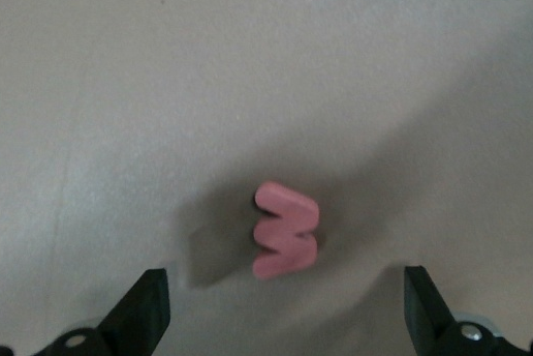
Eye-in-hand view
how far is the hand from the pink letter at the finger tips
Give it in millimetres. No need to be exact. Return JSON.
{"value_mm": 26}
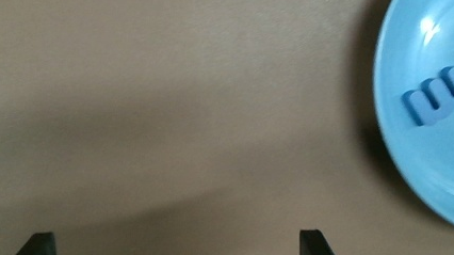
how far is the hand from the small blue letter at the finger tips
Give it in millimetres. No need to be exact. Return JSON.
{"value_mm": 178}
